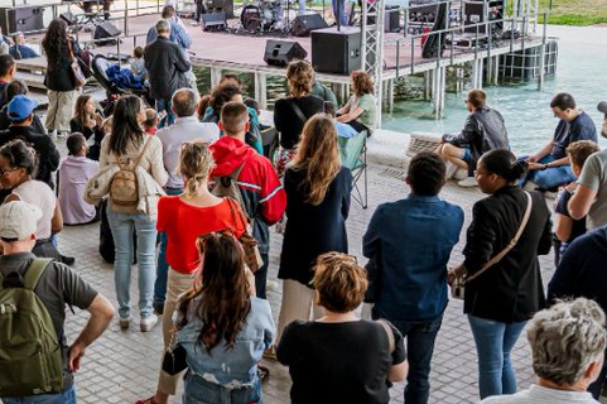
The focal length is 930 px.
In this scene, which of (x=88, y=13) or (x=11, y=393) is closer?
(x=11, y=393)

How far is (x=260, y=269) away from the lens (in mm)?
6170

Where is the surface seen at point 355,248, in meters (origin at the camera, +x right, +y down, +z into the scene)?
(0.44, 0.41, 8.60)

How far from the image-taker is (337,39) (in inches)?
582

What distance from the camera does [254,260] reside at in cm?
492

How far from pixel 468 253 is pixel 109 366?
2614mm

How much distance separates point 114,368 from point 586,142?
3.46 meters

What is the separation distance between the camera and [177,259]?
5.20 m

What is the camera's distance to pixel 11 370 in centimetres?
363

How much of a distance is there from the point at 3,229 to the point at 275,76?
14789 mm

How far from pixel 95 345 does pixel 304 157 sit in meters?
2.21

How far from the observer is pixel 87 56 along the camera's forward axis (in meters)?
12.2

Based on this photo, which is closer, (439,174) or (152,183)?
(439,174)

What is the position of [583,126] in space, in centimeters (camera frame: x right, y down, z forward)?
(196, -54, 715)

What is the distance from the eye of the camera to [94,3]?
22.6 meters

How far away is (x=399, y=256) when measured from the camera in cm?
464

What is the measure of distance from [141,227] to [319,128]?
1716mm

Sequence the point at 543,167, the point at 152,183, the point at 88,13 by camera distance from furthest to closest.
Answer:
1. the point at 88,13
2. the point at 543,167
3. the point at 152,183

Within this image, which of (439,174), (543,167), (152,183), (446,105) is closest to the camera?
(439,174)

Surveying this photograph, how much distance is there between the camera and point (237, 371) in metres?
3.71

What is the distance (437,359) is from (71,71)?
5888mm

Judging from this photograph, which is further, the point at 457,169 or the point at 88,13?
the point at 88,13

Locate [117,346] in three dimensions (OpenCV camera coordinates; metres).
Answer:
(-1.30, 1.01, 6.42)
